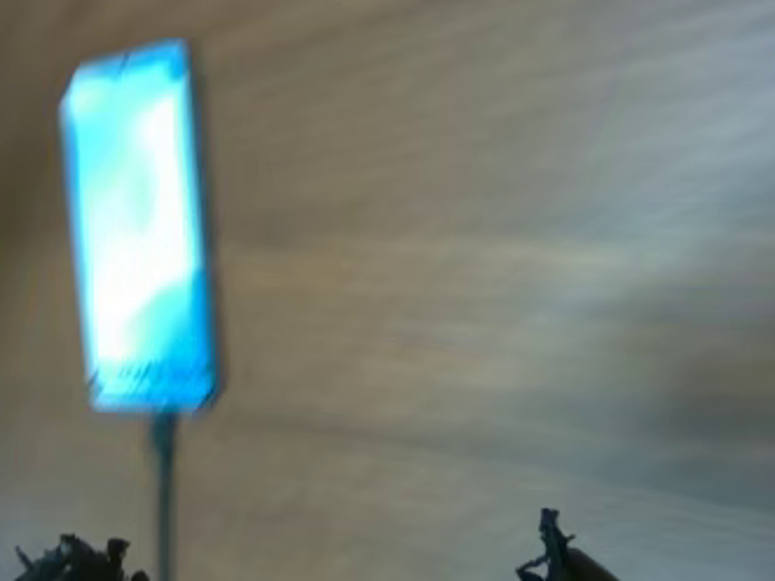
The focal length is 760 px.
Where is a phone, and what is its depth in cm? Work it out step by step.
Location: (136, 195)
Opposite edges: (123, 51), (156, 411)
Apparent span = sqrt((156 - 123)^2 + (411 - 51)^2) = 362 px
Real span ≈ 16.8 cm
Depth = focal length * real span / apparent span = 760 * 16.8 / 362 = 35.3 cm
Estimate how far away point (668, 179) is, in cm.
24.7
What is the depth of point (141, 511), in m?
0.373
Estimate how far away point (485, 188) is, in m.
0.277
